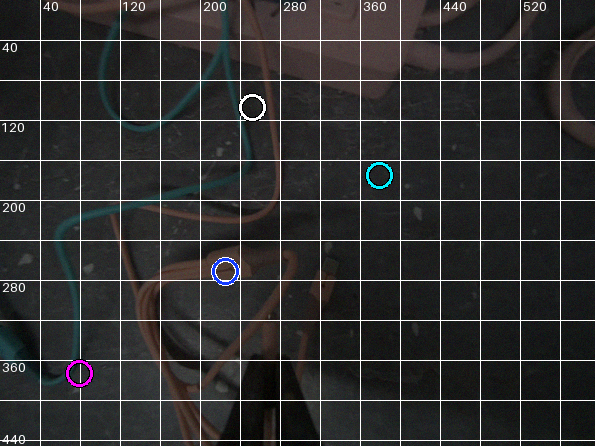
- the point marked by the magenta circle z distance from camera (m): 0.147
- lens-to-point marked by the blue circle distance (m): 0.132
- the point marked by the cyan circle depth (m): 0.145
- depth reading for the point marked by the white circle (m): 0.152
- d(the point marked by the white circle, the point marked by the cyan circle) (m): 0.085
